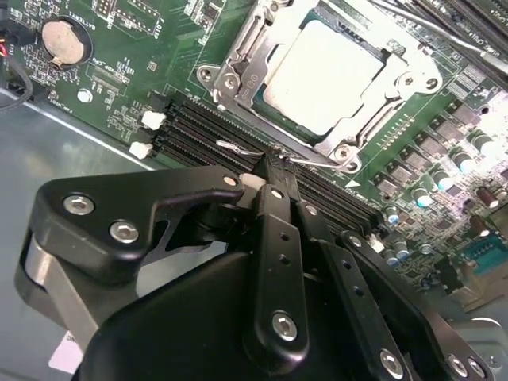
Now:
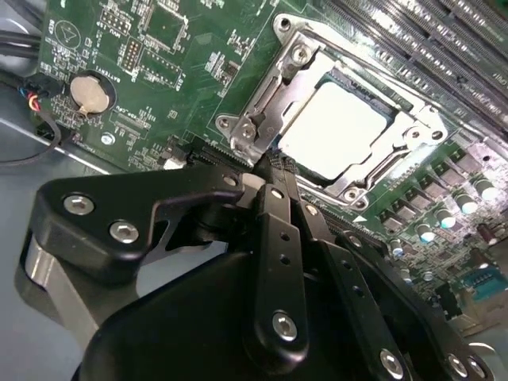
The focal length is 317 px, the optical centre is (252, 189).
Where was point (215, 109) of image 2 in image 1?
[196, 58]
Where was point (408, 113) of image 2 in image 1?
[400, 57]
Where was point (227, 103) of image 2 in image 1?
[208, 51]
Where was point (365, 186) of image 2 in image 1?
[357, 144]
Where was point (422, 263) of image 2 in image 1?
[420, 234]
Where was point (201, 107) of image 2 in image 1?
[181, 57]
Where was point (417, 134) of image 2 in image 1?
[411, 81]
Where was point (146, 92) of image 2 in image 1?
[123, 40]
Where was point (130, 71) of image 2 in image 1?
[105, 17]
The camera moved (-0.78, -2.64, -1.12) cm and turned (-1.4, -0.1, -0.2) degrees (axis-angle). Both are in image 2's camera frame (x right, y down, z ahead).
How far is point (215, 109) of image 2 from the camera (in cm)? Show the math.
Match in image 1: (196, 58)
Lens distortion: small
With the camera's turn undone = (196, 58) rotated by (1.4, 0.1, 0.2) degrees = (196, 49)
Shift in y = 49 - 109 = -60 px
Pixels from centre = 49 - 189 = -140 px
Depth = (focal length × move down - pixels from centre × move ahead) / shift = (317 × (-2.64) - (-140) × (-1.12)) / (-60) = (-836.88 - 156.8) / (-60) = -993.68 / (-60) = 16.6 cm
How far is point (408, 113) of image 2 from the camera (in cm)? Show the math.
Match in image 1: (400, 57)
Lens distortion: small
With the camera's turn undone = (400, 57) rotated by (1.4, 0.1, 0.2) degrees = (403, 48)
Shift in y = 48 - 113 = -65 px
Pixels from centre = 48 - 189 = -141 px
Depth = (focal length × move down - pixels from centre × move ahead) / shift = (317 × (-2.64) - (-141) × (-1.12)) / (-65) = (-836.88 - 157.92) / (-65) = -994.8 / (-65) = 15.3 cm
